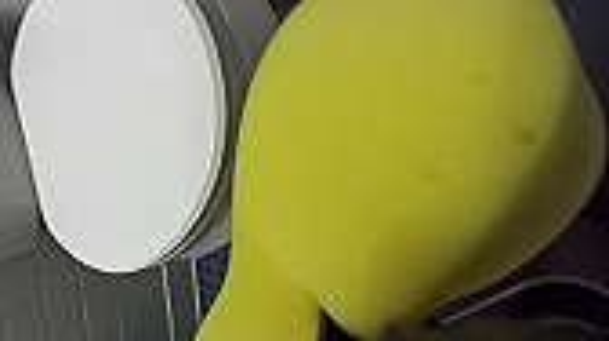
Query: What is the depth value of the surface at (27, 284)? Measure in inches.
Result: 29.7
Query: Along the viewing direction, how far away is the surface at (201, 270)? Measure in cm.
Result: 109.6
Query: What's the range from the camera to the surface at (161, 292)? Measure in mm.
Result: 1030
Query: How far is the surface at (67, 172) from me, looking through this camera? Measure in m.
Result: 0.425
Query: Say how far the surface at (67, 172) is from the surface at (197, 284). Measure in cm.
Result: 79.6
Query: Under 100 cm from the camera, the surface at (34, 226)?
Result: Yes
